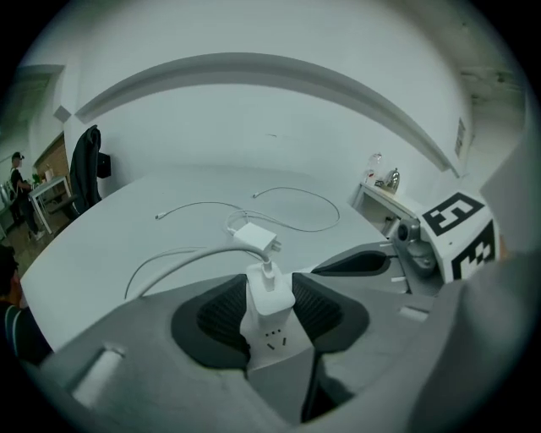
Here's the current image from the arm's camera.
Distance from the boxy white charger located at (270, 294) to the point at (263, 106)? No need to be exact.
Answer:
Approx. 104 cm
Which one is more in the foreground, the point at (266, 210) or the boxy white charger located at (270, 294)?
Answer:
The boxy white charger located at (270, 294)
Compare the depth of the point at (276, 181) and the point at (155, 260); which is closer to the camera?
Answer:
The point at (155, 260)
